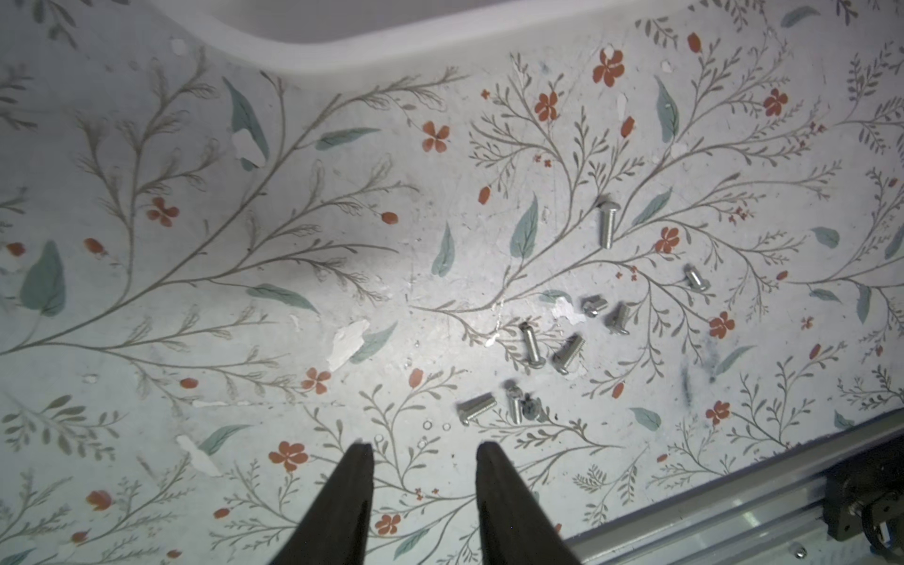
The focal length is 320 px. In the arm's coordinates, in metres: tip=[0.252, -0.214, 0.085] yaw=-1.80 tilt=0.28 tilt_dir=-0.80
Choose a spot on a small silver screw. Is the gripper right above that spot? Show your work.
Small silver screw: pixel (535, 361)
Spot straight below the gripper: (409, 345)
Gap right in the image ≈ 0.069 m
Gap up in the image ≈ -0.012 m
Image right, in the arm's axes = (cos(yaw), sin(yaw)) = (cos(-1.80), sin(-1.80)) = (-0.227, -0.974)
Image up, in the arm's axes = (-sin(yaw), cos(yaw)) = (0.974, -0.227)
Move = gap right * image right + gap up * image up = 0.069 * (-0.227, -0.974) + (-0.012) * (0.974, -0.227) = (-0.027, -0.064) m
New position = tip + move = (0.252, -0.214) + (-0.027, -0.064) = (0.225, -0.278) m
Length of the move = sqrt((-0.027)^2 + (-0.064)^2) = 0.069 m
Lined up (within 0.02 m)? 0.069 >= 0.02, so no
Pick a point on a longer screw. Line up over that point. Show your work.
Longer screw: pixel (607, 206)
Spot straight below the gripper: (409, 345)
Gap right in the image ≈ 0.103 m
Gap up in the image ≈ 0.067 m
Image right, in the arm's axes = (cos(yaw), sin(yaw)) = (cos(-1.80), sin(-1.80)) = (-0.227, -0.974)
Image up, in the arm's axes = (-sin(yaw), cos(yaw)) = (0.974, -0.227)
Move = gap right * image right + gap up * image up = 0.103 * (-0.227, -0.974) + 0.067 * (0.974, -0.227) = (0.042, -0.116) m
New position = tip + move = (0.252, -0.214) + (0.042, -0.116) = (0.294, -0.330) m
Length of the move = sqrt(0.042^2 + (-0.116)^2) = 0.123 m
Lined up to begin with (within 0.02 m)? 0.123 >= 0.02, so no
